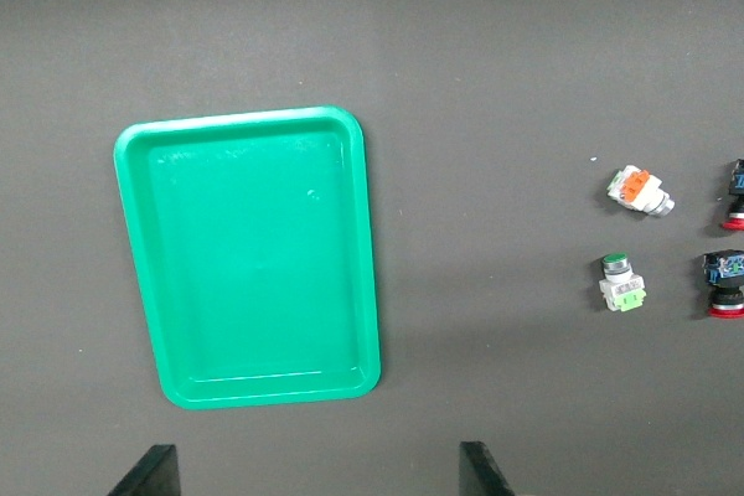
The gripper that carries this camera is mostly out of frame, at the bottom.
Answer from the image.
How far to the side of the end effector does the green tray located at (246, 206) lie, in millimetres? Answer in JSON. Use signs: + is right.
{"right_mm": -109}

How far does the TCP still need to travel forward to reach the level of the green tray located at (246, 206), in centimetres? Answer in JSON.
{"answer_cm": 39.1}

